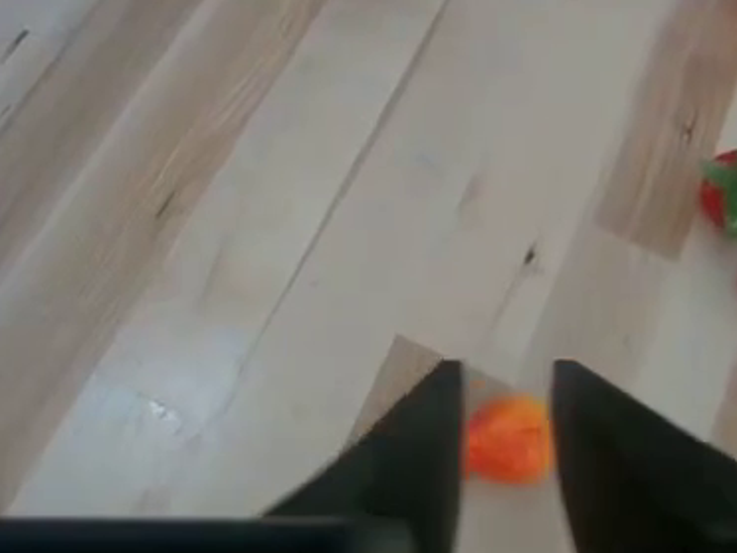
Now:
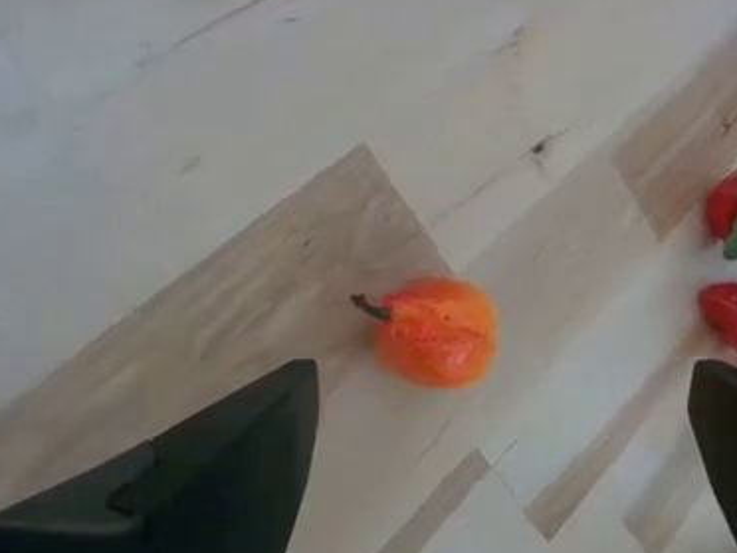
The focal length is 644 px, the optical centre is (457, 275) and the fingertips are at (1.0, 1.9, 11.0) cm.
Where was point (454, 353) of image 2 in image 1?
[528, 451]
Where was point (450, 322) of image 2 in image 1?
[510, 432]
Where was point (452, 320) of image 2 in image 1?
[511, 430]
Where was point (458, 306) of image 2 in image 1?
[511, 417]
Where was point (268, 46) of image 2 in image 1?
[307, 309]
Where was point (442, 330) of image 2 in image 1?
[512, 439]
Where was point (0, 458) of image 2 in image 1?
out of view
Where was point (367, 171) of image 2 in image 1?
[410, 349]
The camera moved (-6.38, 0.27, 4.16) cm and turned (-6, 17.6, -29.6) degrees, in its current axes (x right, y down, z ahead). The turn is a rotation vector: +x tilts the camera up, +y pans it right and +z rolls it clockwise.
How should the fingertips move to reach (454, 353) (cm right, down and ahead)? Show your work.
Same point in image 1: (528, 451)
Lens distortion: small
With the camera's turn undone = (528, 451) rotated by (6, -17.6, 29.6) degrees = (256, 349)
Disparity in x = 256 - 454 = -198 px
Pixels from centre = 256 - 457 = -201 px
Depth = (focal length * move right - pixels from centre * move ahead) / disparity = (644 * (-6.38) - (-201) * 4.16) / (-198) = (-4108.72 - (-836.16)) / (-198) = -3272.56 / (-198) = 16.5 cm
Right of the camera = (x - centre x) * depth / focal length = (454 - 457) * 16.5 / 644 = -0.1 cm
Down from the camera = (y - centre y) * depth / focal length = (353 - 275) * 16.5 / 644 = 2.0 cm
Offset = (right, down, depth) - fingertips = (-0.1, 2.0, 16.5) - (1.0, 1.9, 11.0) = (-1.1, 0.1, 5.5) cm
Between the fingers? no
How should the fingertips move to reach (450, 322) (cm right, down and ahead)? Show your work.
Same point in image 1: (510, 432)
Lens distortion: small
With the camera's turn undone = (510, 432) rotated by (6, -17.6, 29.6) degrees = (249, 324)
Disparity in x = 249 - 450 = -201 px
Pixels from centre = 249 - 457 = -208 px
Depth = (focal length * move right - pixels from centre * move ahead) / disparity = (644 * (-6.38) - (-208) * 4.16) / (-201) = (-4108.72 - (-865.28)) / (-201) = -3243.44 / (-201) = 16.1 cm
Right of the camera = (x - centre x) * depth / focal length = (450 - 457) * 16.1 / 644 = -0.2 cm
Down from the camera = (y - centre y) * depth / focal length = (322 - 275) * 16.1 / 644 = 1.2 cm
Offset = (right, down, depth) - fingertips = (-0.2, 1.2, 16.1) - (1.0, 1.9, 11.0) = (-1.2, -0.7, 5.1) cm
Between the fingers? no
